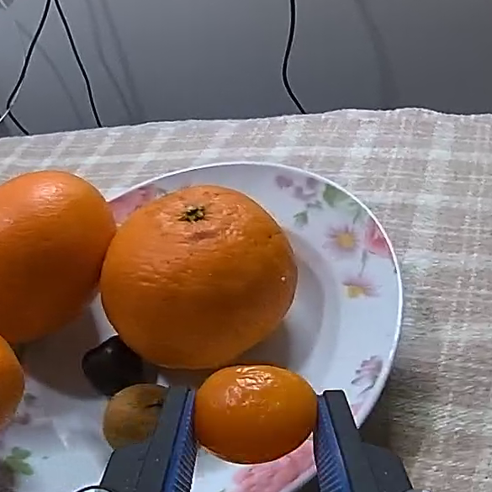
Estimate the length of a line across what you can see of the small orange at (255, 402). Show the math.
Real size ≈ 2.2 cm
Edge pixels: (255, 364), (255, 462)
Size in pixels = 462 - 364 = 98 px
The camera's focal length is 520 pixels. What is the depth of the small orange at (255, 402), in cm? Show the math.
Distance from the camera = focal length · real size / size in pixels = 520 · 2.2 / 98 = 11.7 cm
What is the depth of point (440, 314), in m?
0.20
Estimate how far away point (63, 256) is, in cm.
18.3
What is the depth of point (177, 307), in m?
0.17
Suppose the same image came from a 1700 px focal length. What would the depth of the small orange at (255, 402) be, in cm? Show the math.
Distance from the camera = focal length · real size / size in pixels = 1700 · 2.2 / 98 = 38.2 cm
